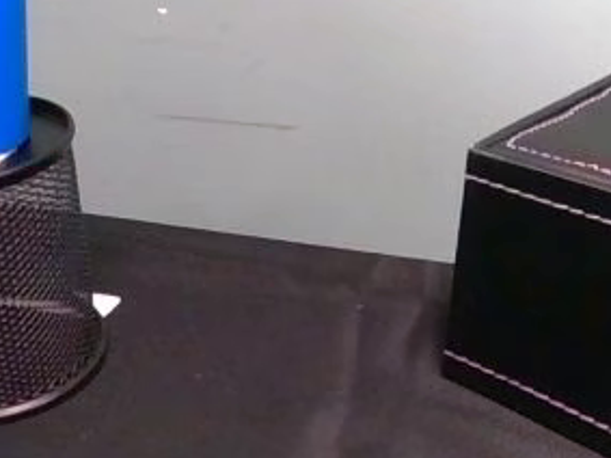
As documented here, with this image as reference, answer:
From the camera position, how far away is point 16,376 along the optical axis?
0.299 metres

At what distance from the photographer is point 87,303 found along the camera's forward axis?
326 mm

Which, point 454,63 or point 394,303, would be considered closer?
point 394,303

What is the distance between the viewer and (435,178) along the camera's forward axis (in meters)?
0.685

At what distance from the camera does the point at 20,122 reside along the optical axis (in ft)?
0.925

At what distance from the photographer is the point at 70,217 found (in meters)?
0.299

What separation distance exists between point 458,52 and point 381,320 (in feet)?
1.054

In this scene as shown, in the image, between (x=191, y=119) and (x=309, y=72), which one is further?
(x=191, y=119)

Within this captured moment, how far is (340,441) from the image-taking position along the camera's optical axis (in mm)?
302

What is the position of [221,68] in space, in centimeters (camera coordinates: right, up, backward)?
(-6.9, 13.1, -68.7)

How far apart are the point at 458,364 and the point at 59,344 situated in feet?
0.491

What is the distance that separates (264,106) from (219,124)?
0.147ft

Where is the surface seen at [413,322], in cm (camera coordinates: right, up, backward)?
(4.5, -4.0, -36.8)

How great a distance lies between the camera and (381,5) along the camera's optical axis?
0.630m

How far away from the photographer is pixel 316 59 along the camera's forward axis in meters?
0.663

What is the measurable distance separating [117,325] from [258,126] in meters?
0.367

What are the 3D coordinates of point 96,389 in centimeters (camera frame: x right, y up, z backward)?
(-8.1, -6.2, -32.2)

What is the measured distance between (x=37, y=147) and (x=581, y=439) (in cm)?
21.3

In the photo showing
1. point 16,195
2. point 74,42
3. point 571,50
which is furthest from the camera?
point 74,42

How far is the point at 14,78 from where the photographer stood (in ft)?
0.896

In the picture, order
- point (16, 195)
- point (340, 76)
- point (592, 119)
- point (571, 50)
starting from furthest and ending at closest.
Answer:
1. point (340, 76)
2. point (571, 50)
3. point (592, 119)
4. point (16, 195)

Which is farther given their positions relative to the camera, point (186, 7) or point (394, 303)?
point (186, 7)

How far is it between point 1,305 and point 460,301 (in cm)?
16.4
